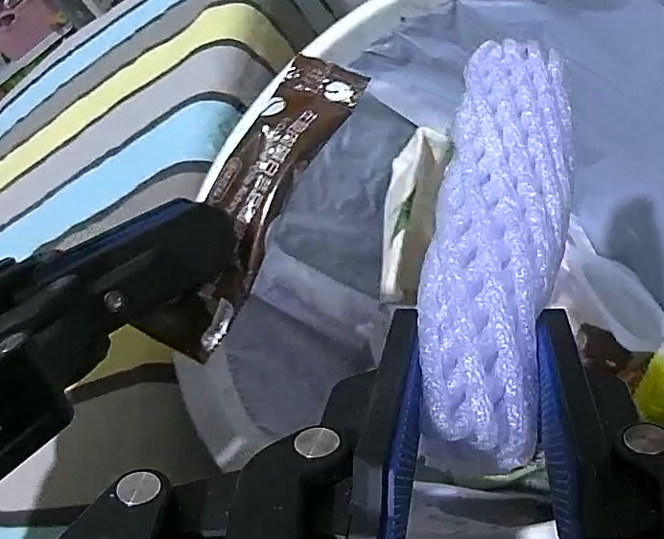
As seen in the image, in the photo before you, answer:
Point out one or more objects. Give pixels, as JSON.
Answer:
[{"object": "white foam net sleeve", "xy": [498, 228]}]

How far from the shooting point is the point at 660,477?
0.066 metres

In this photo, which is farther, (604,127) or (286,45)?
(286,45)

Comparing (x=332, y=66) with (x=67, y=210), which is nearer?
(x=332, y=66)

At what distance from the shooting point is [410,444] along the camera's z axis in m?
0.096

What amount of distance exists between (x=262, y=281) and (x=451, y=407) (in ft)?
0.474

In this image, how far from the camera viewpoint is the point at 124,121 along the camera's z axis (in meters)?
0.346

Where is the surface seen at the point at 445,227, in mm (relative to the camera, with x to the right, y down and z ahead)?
(25, -9, 128)

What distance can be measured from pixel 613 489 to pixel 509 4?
227mm

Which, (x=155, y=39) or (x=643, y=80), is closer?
(x=643, y=80)

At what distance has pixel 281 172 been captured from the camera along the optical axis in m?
0.160

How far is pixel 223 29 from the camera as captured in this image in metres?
0.339

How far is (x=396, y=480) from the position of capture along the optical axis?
0.265 ft

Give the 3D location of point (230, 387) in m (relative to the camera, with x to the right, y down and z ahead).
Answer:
(-0.033, 0.038, 0.186)

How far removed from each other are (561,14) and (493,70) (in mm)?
115

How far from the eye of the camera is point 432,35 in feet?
0.841

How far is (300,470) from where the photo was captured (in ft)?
0.262

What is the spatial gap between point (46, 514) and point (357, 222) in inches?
7.96
